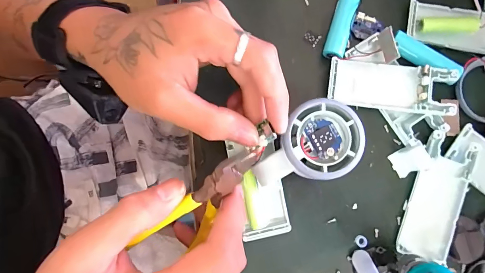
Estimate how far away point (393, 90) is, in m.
0.258
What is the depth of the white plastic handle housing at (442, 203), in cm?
25.9
